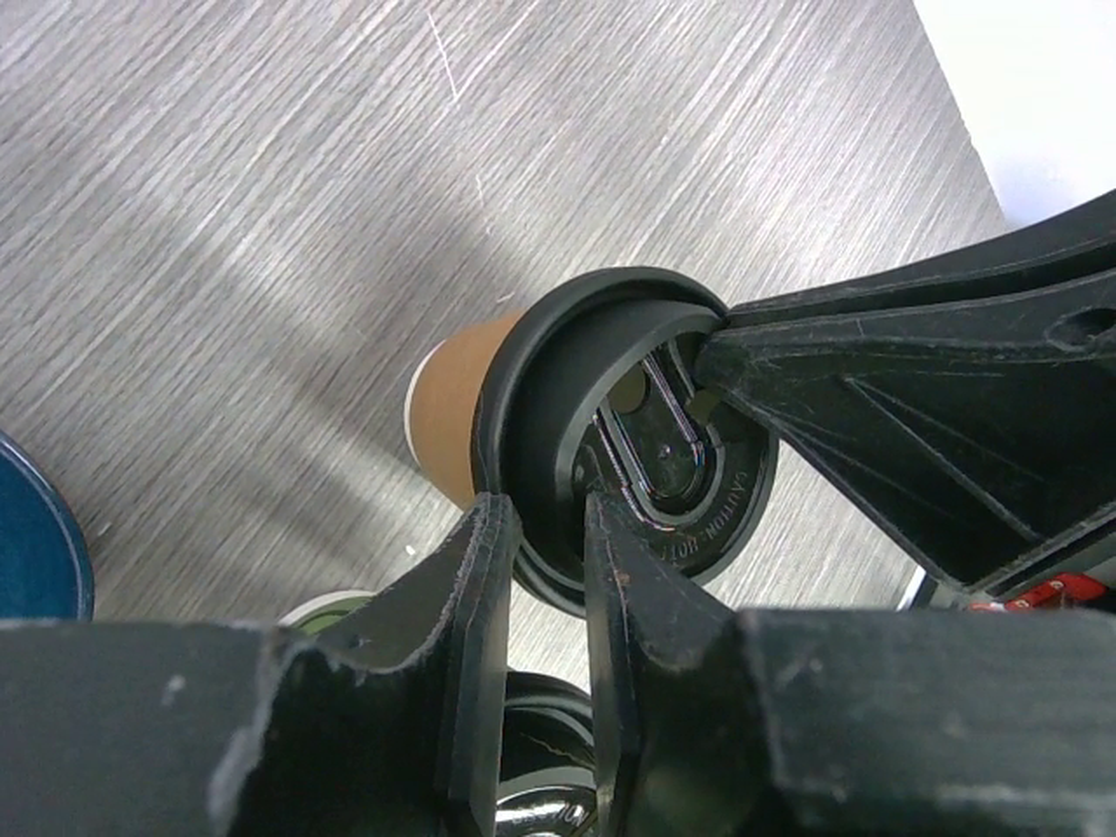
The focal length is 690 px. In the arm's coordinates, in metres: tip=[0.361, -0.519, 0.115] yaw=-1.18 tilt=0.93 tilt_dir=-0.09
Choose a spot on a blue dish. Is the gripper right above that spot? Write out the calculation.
Blue dish: at (44, 557)
Where the gripper would land: (544, 506)
Gap right in the image ≈ -0.095 m
Gap up in the image ≈ -0.015 m
Image right, in the arm's axes = (cos(yaw), sin(yaw)) = (cos(-1.18), sin(-1.18)) = (0.381, -0.925)
Image up, in the arm's axes = (-sin(yaw), cos(yaw)) = (0.925, 0.381)
Move = gap right × image right + gap up × image up = -0.095 × (0.381, -0.925) + (-0.015) × (0.925, 0.381) = (-0.050, 0.082) m
Target = tip + move = (0.361, -0.519) + (-0.050, 0.082) = (0.311, -0.437) m
Distance to move = √((-0.050)² + 0.082²) = 0.096 m
Lined up (within 0.02 m)? 0.096 ≥ 0.02, so no
